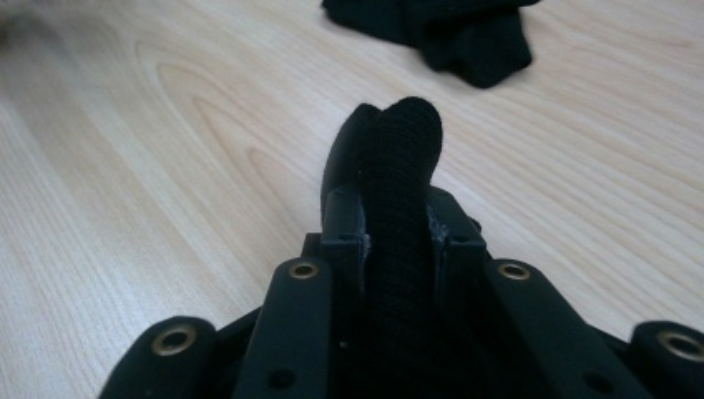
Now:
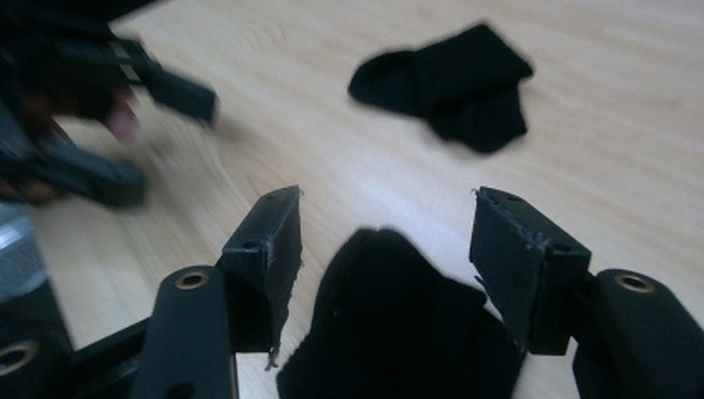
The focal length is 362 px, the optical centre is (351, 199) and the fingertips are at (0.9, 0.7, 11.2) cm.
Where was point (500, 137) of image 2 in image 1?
[500, 67]
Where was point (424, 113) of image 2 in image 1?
[413, 36]
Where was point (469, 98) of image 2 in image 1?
[467, 20]
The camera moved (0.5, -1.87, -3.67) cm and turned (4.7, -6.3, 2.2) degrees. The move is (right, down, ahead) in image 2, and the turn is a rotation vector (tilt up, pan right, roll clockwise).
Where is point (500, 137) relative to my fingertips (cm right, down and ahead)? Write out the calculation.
Same point in image 1: (500, 67)
Lens distortion: small
Without the rotation = (500, 67) rotated by (-4.7, 6.3, -2.2) degrees = (539, 87)
Shift in y = 87 - 137 = -50 px
Pixels from centre = 87 - 199 = -112 px
Depth = (focal length × move down - pixels from centre × move ahead) / shift = (362 × (-1.87) - (-112) × (-3.67)) / (-50) = (-676.94 - 411.04) / (-50) = -1087.98 / (-50) = 21.8 cm
Right of the camera = (x - centre x) × depth / focal length = (500 - 351) × 21.8 / 362 = 9.0 cm
Down from the camera = (y - centre y) × depth / focal length = (137 - 199) × 21.8 / 362 = -3.7 cm
From the fingertips = (right, down, depth) - fingertips = (9.0, -3.7, 21.8) - (0.9, 0.7, 11.2) = (8.1, -4.4, 10.6) cm
Would closing now pinch that exact spot? no
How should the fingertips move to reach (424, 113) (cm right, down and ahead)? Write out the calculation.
Same point in image 1: (413, 36)
Lens distortion: small
Without the rotation = (413, 36) rotated by (-4.7, 6.3, -2.2) degrees = (446, 64)
Shift in y = 64 - 113 = -49 px
Pixels from centre = 64 - 199 = -135 px
Depth = (focal length × move down - pixels from centre × move ahead) / shift = (362 × (-1.87) - (-135) × (-3.67)) / (-49) = (-676.94 - 495.45) / (-49) = -1172.39 / (-49) = 23.9 cm
Right of the camera = (x - centre x) × depth / focal length = (424 - 351) × 23.9 / 362 = 4.8 cm
Down from the camera = (y - centre y) × depth / focal length = (113 - 199) × 23.9 / 362 = -5.7 cm
From the fingertips = (right, down, depth) - fingertips = (4.8, -5.7, 23.9) - (0.9, 0.7, 11.2) = (3.9, -6.4, 12.7) cm
Would closing now pinch that exact spot? no
